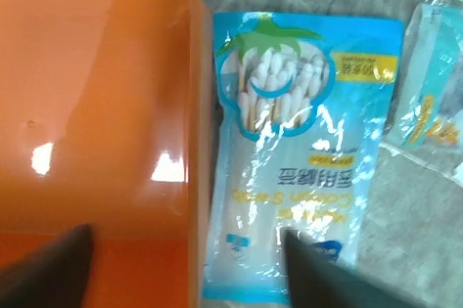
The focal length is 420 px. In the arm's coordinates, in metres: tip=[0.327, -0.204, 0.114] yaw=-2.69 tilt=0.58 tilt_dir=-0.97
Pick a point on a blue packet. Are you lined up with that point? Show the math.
Blue packet: at (304, 66)
Where the gripper would land: (210, 165)
Gap right in the picture ≈ 0.047 m
Gap up in the picture ≈ 0.056 m
Picture right, in the arm's axes = (cos(yaw), sin(yaw)) = (cos(-2.69), sin(-2.69)) = (-0.900, -0.436)
Picture up, in the arm's axes = (-sin(yaw), cos(yaw)) = (0.436, -0.900)
Move = gap right × picture right + gap up × picture up = 0.047 × (-0.900, -0.436) + 0.056 × (0.436, -0.900) = (-0.018, -0.071) m
New position = tip + move = (0.327, -0.204) + (-0.018, -0.071) = (0.309, -0.275) m
Distance to move = √((-0.018)² + (-0.071)²) = 0.073 m
Lined up (within 0.02 m)? 0.073 ≥ 0.02, so no
